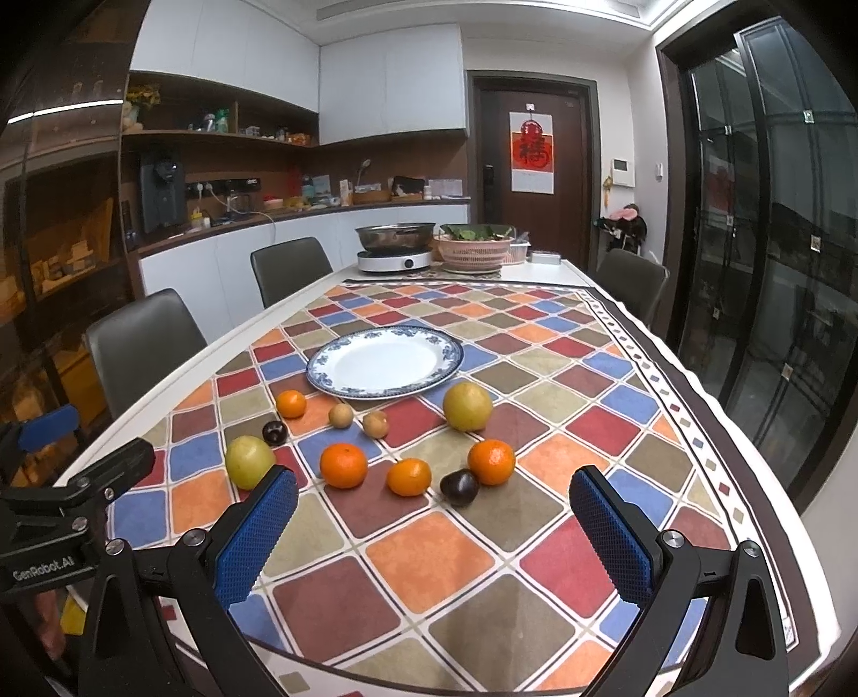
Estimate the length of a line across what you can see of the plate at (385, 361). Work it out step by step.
Actual size ≈ 21.6 cm
Edges: (306, 371), (463, 354)
Size in pixels = √((463 - 306)² + (371 - 354)²) = 158 px
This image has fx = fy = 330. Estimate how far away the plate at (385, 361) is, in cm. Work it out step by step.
Distance = focal length × actual size / size in pixels = 330 × 21.6 / 158 = 45.1 cm
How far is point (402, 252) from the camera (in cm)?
97.6
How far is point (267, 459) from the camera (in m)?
0.26
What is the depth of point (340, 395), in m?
0.37
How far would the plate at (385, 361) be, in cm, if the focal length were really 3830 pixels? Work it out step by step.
Distance = focal length × actual size / size in pixels = 3830 × 21.6 / 158 = 523.6 cm
